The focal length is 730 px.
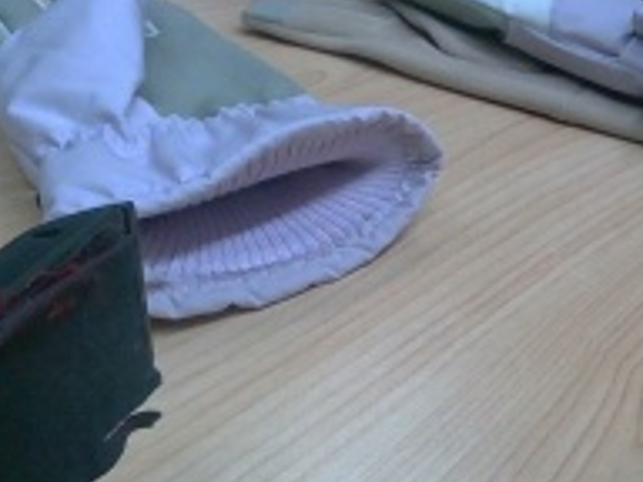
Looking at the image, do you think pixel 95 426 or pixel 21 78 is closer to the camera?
pixel 95 426

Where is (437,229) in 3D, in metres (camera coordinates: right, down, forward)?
(0.040, -0.004, 0.243)

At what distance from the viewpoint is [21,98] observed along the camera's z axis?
0.24 m

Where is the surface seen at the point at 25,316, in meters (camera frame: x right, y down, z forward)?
(-0.025, 0.007, 0.068)

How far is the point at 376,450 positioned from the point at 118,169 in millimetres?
108

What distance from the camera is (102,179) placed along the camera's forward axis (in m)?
0.21

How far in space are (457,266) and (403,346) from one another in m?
0.04

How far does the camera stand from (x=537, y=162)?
0.29 m

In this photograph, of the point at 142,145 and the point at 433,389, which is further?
the point at 142,145

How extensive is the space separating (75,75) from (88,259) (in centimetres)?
17.8

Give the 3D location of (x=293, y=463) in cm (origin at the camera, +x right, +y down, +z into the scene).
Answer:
(-0.5, 4.8, 16.2)

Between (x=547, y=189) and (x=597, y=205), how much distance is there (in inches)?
0.78

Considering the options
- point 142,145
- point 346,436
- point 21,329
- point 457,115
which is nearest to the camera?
point 21,329

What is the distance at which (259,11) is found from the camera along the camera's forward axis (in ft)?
1.28

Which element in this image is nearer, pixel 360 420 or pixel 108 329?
pixel 108 329

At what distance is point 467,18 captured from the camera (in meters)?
0.36

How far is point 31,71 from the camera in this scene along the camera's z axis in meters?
0.25

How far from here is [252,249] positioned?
21.7cm

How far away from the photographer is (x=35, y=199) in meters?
0.25

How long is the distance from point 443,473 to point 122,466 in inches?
2.70

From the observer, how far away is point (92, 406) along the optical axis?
0.08 metres

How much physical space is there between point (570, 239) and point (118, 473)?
6.21 inches

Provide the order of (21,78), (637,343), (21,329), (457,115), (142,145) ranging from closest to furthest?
(21,329) → (637,343) → (142,145) → (21,78) → (457,115)
